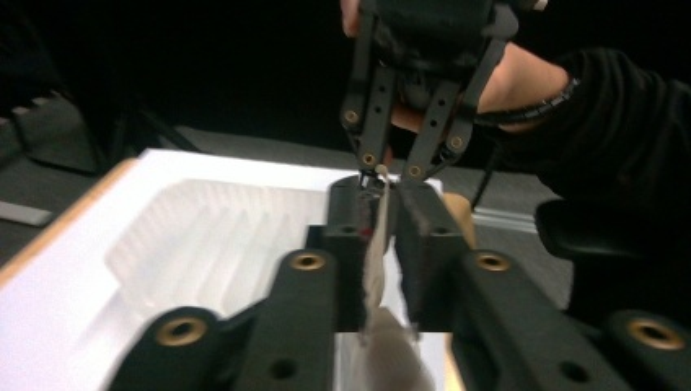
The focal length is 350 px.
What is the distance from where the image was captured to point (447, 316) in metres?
0.079

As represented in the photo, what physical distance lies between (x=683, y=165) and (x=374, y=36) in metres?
0.317

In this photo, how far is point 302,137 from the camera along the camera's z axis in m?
1.429

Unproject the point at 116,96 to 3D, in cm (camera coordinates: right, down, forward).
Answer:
(-87.9, -37.9, 135.3)

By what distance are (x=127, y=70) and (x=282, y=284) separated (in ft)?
5.218

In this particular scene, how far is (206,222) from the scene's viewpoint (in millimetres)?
399

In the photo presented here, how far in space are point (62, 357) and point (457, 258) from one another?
424 millimetres

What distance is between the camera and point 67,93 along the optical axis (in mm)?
1289

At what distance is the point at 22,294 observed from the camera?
0.392 metres

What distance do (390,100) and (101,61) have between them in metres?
1.468

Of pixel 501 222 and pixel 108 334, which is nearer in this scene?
pixel 108 334

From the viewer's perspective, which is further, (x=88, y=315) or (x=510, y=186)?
(x=510, y=186)

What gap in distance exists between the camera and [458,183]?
1.398 m

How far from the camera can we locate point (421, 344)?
1.150 feet

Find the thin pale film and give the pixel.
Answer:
(375, 245)

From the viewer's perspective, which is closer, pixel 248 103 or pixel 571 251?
pixel 571 251

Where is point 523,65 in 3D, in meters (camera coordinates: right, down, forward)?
(0.131, -0.094, 0.256)

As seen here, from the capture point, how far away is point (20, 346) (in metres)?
0.348
